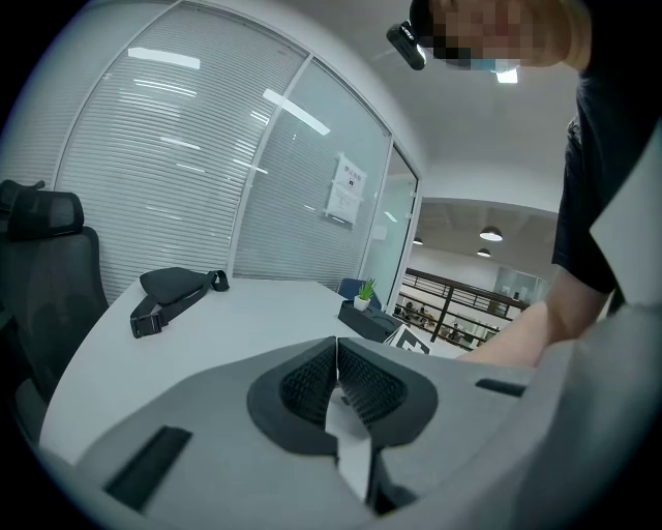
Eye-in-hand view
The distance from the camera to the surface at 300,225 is 954 millimetres.
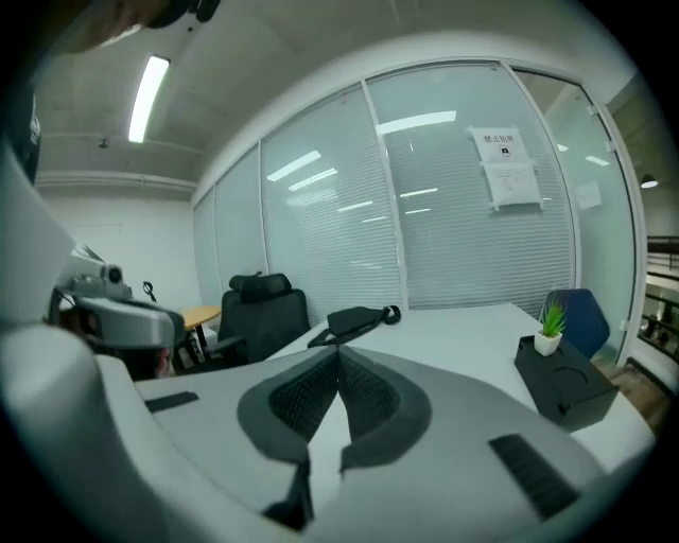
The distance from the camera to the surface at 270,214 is 1250 millimetres.
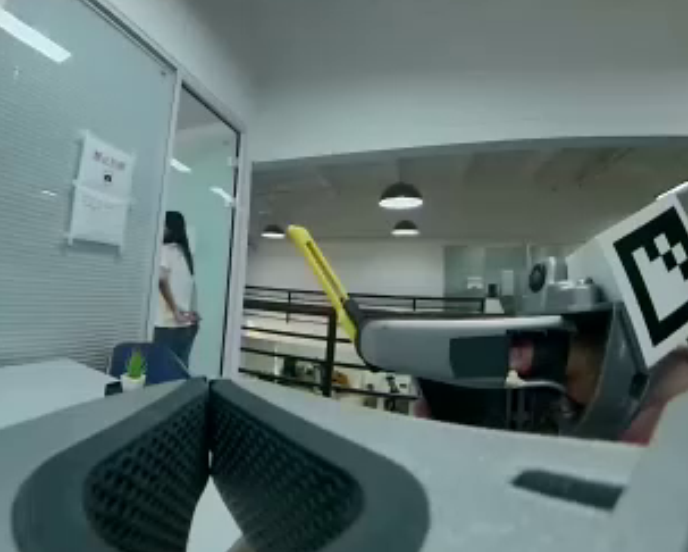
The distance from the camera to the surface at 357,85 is 2456 millimetres.
